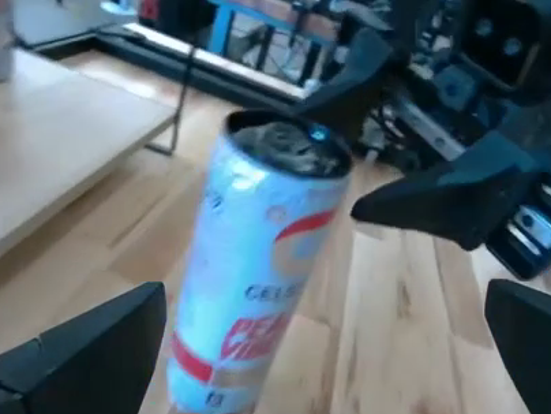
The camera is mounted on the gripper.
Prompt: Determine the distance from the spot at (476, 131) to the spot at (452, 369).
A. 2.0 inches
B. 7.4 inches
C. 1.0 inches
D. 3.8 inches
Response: B. 7.4 inches

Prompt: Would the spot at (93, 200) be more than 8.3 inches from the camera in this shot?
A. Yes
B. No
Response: A. Yes

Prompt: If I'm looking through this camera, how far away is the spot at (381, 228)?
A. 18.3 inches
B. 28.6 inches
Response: A. 18.3 inches

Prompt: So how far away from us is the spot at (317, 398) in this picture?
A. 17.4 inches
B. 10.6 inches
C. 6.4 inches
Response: B. 10.6 inches

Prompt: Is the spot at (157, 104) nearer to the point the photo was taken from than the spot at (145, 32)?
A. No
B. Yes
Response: B. Yes

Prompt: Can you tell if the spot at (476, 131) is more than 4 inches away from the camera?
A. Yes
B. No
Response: A. Yes

